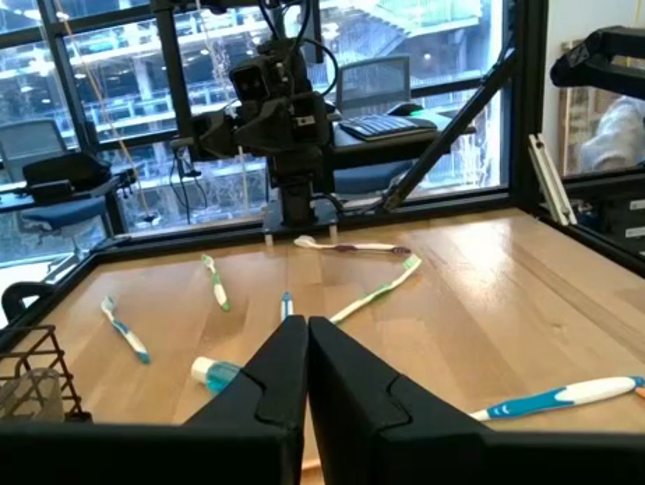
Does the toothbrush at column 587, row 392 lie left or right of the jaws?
right
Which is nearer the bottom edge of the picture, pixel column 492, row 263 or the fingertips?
the fingertips
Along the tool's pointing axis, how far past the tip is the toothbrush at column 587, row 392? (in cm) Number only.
17.6
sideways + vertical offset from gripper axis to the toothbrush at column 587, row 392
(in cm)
right: 22.6 and down: 14.8
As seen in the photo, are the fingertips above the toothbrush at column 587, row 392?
yes
